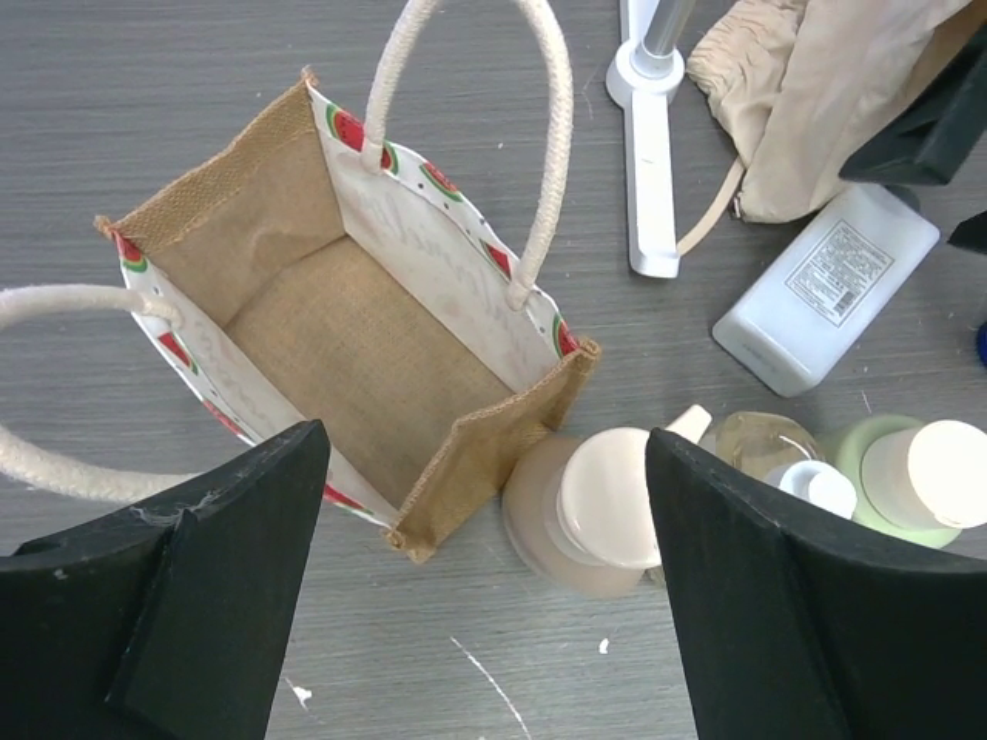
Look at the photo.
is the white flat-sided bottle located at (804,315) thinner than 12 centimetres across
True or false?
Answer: True
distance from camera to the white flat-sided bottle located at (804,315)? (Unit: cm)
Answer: Looks like 40.2 centimetres.
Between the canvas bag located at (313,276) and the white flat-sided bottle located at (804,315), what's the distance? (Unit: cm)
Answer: They're about 34.3 centimetres apart.
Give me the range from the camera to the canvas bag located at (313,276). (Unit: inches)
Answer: 17.4 inches or so.
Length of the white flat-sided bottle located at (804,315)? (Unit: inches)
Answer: My estimate is 6.5 inches.
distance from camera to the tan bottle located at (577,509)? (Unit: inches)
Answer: Roughly 8.0 inches from the viewpoint.
